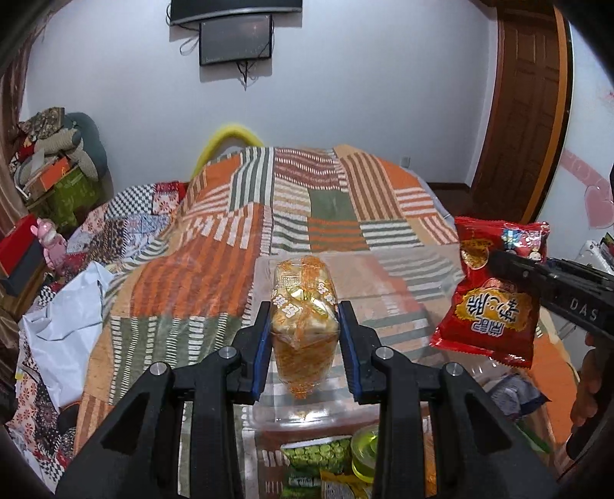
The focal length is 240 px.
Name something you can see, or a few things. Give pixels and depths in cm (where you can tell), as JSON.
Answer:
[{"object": "small yellow-green cup", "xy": [365, 456]}, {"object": "bed", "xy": [215, 276], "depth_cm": 28.5}, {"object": "bluish wrapper", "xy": [510, 395]}, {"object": "green packet", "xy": [315, 456]}]

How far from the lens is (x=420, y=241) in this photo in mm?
463

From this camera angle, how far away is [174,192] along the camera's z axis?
2.481ft

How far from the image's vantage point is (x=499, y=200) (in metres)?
1.506

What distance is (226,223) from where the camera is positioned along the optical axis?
1.348ft

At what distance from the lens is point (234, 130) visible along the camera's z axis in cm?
120.3

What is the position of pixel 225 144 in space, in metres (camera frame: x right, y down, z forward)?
(-0.488, -0.616, 1.241)

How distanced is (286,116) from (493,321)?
4.688 feet

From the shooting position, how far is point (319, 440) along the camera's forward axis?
139 mm

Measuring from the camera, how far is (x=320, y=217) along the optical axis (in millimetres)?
499

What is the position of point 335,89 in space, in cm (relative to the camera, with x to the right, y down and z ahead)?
(16.7, -96.3, 119.0)

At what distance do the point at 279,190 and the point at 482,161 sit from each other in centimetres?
210.6

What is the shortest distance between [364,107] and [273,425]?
1612 mm

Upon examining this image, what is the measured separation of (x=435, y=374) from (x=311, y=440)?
135mm

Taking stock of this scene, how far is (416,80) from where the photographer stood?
1.202 m

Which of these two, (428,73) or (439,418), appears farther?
(428,73)

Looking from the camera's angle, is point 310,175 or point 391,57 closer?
point 310,175

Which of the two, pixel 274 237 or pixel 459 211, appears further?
pixel 459 211
